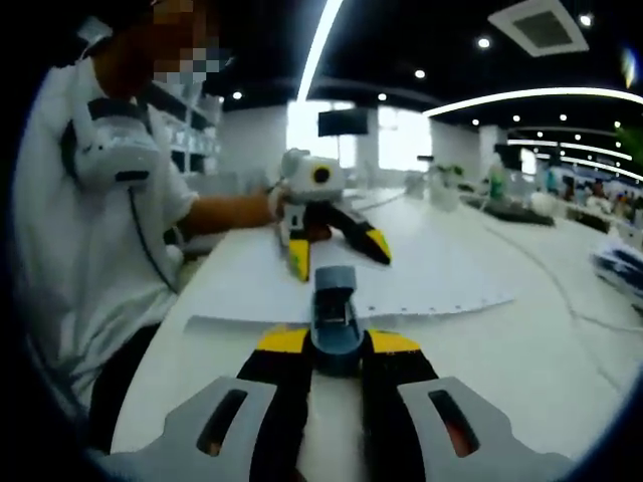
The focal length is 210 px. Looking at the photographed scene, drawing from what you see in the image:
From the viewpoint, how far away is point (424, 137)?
4747mm

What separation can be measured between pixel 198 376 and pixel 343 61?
4.233 m

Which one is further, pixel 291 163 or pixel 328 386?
pixel 291 163

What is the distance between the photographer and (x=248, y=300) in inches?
6.84

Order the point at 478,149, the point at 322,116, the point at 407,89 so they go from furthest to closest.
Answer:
1. the point at 478,149
2. the point at 407,89
3. the point at 322,116

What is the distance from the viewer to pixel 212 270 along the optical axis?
0.229 metres

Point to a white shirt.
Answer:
(90,251)

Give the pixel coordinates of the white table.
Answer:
(562, 351)

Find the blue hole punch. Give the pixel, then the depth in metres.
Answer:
[335,317], 0.118 metres

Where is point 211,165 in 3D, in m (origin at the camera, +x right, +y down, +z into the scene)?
(-2.091, -1.186, 3.104)

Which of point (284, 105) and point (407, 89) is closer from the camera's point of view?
point (407, 89)

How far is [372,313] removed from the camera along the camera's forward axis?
0.512 feet

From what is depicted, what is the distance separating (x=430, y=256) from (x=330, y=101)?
5.059 metres

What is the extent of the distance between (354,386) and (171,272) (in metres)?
0.513

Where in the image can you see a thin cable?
(571, 310)

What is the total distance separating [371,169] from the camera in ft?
15.618

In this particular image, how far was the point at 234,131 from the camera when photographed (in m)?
4.101

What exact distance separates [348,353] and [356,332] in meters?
0.015

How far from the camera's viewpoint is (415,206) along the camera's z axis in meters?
0.638

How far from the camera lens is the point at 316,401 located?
3.31 inches

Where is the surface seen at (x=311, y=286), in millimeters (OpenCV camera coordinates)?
(-20, 50, 199)
